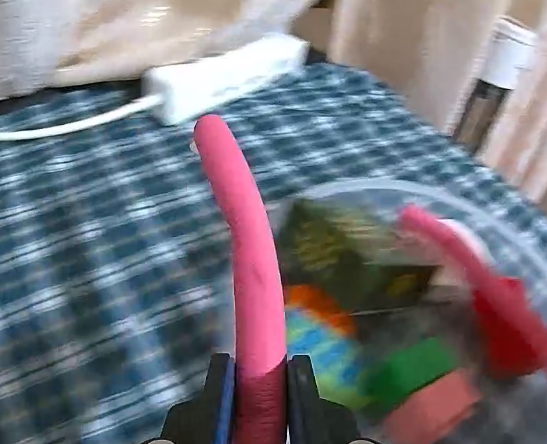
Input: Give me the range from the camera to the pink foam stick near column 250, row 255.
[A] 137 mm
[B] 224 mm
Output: A
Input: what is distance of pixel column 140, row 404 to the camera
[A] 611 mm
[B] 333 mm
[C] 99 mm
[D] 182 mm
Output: D
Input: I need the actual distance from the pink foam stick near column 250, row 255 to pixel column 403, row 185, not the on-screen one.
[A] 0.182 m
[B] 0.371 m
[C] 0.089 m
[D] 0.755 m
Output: A
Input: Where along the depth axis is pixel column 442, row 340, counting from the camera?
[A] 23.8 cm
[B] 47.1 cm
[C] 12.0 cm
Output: A
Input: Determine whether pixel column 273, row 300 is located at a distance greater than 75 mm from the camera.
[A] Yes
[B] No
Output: A
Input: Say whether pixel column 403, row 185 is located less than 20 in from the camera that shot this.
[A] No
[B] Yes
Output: B
